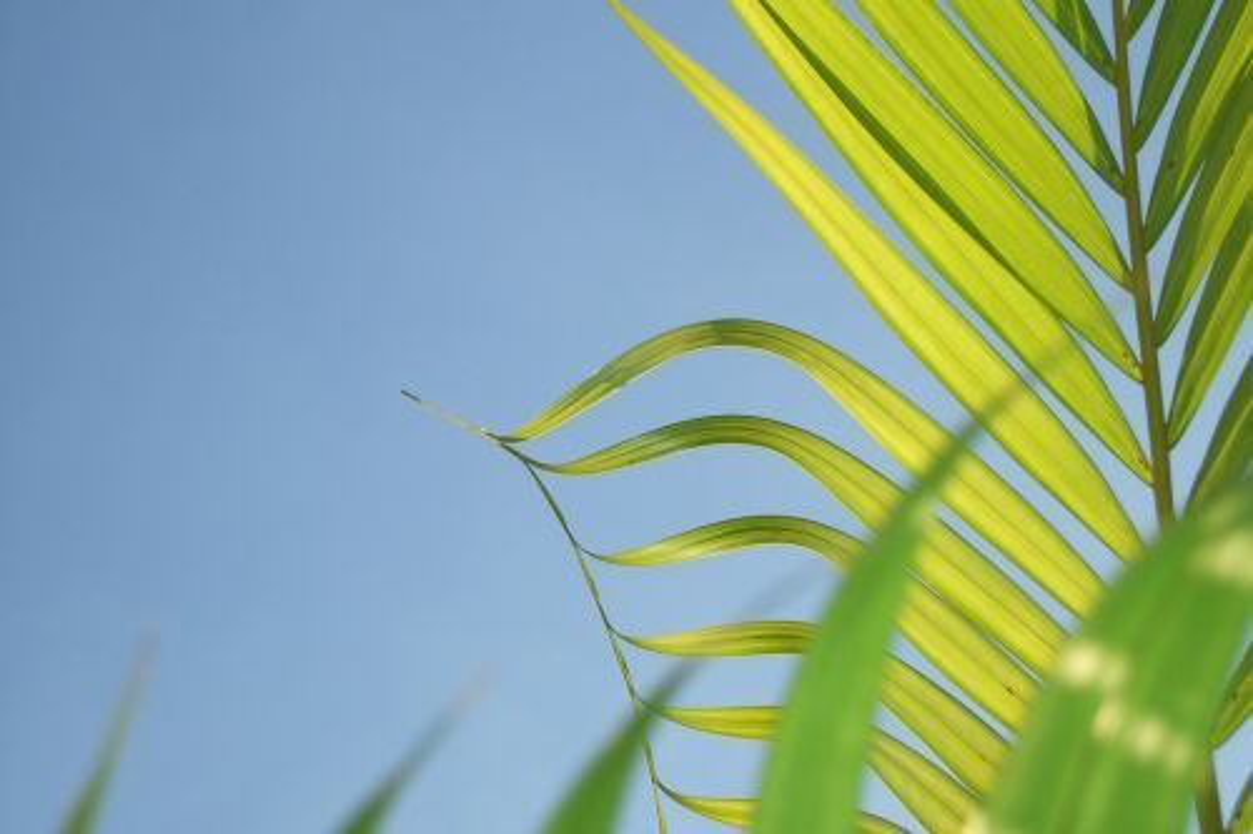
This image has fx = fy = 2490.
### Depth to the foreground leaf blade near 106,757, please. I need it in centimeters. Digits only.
91.0

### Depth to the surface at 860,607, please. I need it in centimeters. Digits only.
90.8

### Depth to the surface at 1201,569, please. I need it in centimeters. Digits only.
86.8

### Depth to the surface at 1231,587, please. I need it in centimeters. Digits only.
87.0

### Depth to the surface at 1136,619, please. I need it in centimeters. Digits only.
87.4

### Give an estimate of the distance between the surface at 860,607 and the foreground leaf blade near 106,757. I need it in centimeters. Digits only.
28.1

